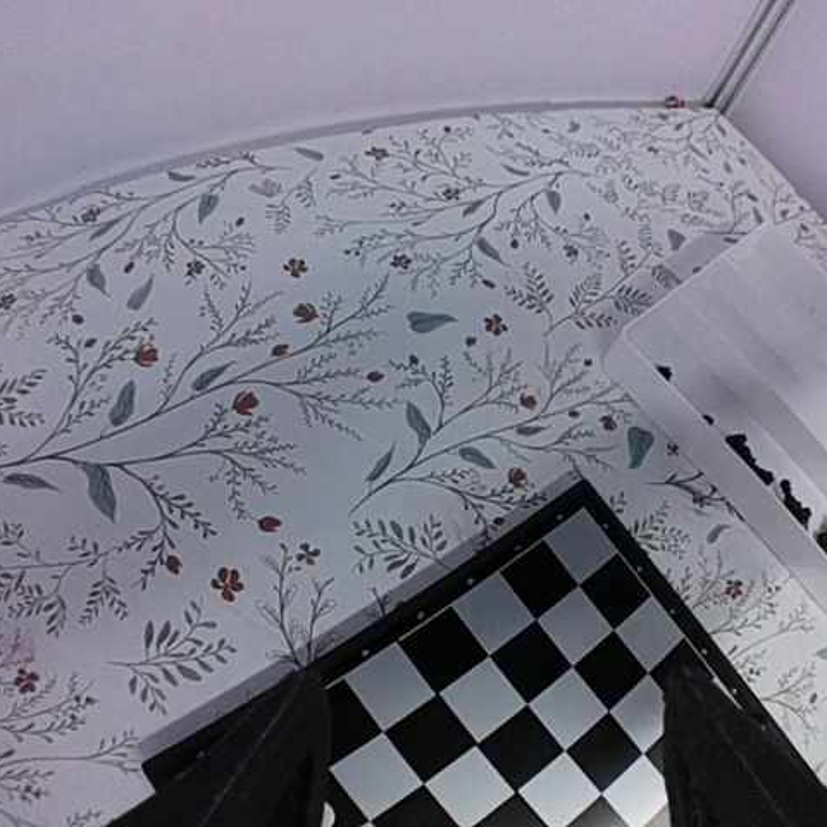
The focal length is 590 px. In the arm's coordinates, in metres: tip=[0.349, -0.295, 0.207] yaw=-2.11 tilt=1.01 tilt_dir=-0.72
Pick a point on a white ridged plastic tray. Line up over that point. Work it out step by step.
White ridged plastic tray: at (762, 340)
Spot straight below the gripper: (387, 712)
Error right in the picture ≈ 0.289 m
Error up in the picture ≈ 0.282 m
Picture right, in the arm's axes = (cos(yaw), sin(yaw)) = (cos(-2.11), sin(-2.11)) = (-0.513, -0.858)
Picture up, in the arm's axes = (-sin(yaw), cos(yaw)) = (0.858, -0.513)
Move = error right · picture right + error up · picture up = 0.289 · (-0.513, -0.858) + 0.282 · (0.858, -0.513) = (0.094, -0.393) m
Target = tip + move = (0.349, -0.295) + (0.094, -0.393) = (0.443, -0.688) m
Distance to move = √(0.094² + (-0.393)²) = 0.404 m
Lined up already (within 0.02 m)? 0.404 ≥ 0.02, so no
